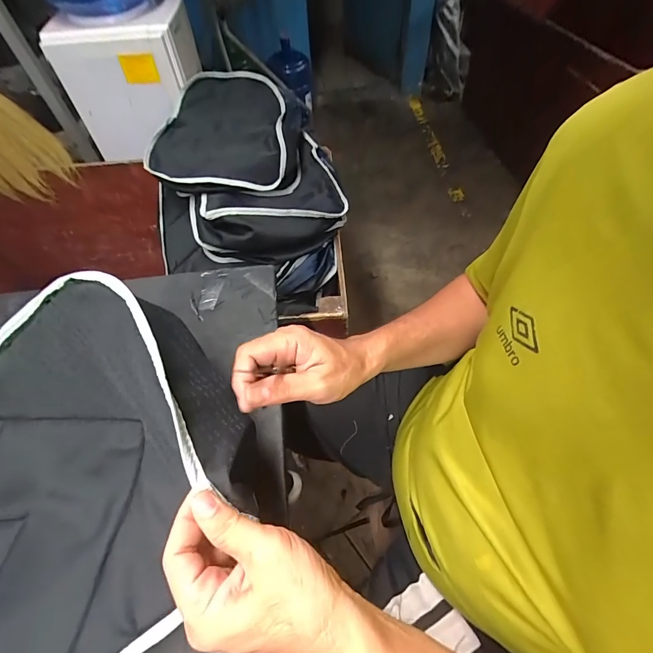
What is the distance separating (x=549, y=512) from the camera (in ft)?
0.764

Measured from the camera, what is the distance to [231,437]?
0.999ft

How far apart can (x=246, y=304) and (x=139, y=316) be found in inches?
7.93

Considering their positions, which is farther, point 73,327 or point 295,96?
point 295,96

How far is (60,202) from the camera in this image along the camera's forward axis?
1151 millimetres

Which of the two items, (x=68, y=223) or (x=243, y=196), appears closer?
(x=243, y=196)

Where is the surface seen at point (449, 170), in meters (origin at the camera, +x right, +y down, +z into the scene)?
(0.664, -0.843, 1.935)

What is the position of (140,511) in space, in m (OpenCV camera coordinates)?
(-0.163, 0.162, 0.314)

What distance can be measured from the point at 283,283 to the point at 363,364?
0.436 metres

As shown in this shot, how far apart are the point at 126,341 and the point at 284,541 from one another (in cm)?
21.4

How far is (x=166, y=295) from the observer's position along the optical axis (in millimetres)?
518

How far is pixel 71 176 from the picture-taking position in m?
1.081

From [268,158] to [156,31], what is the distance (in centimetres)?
46.0

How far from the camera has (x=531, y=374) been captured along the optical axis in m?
0.249

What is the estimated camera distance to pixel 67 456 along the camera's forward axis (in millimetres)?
339

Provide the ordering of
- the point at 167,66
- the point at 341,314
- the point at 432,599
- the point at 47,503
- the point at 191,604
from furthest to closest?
the point at 167,66 > the point at 341,314 > the point at 432,599 > the point at 47,503 > the point at 191,604

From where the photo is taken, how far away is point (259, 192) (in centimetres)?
80.2

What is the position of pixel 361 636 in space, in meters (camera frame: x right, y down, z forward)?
(0.021, 0.189, 0.218)

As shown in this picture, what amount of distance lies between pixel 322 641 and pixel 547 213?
31.3 centimetres

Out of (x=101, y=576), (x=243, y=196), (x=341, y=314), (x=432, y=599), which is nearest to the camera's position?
(x=101, y=576)

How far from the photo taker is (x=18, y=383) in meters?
0.352

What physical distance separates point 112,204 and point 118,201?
0.097ft
